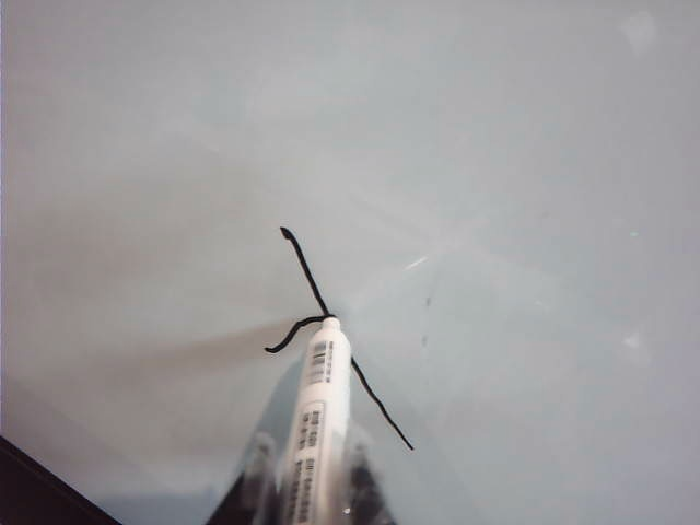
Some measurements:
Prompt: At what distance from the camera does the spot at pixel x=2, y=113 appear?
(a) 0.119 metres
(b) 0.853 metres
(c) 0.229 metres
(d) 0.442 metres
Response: (c) 0.229 metres

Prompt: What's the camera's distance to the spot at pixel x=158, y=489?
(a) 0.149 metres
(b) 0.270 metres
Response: (b) 0.270 metres

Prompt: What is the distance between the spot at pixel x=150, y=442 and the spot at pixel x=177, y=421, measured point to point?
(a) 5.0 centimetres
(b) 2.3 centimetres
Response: (b) 2.3 centimetres

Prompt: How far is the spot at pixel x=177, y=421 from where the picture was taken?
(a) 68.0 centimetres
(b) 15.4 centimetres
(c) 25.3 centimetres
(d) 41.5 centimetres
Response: (c) 25.3 centimetres

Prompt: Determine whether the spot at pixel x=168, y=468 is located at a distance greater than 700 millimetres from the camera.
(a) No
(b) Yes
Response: (a) No

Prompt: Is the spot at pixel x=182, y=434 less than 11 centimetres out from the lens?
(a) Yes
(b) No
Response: (b) No

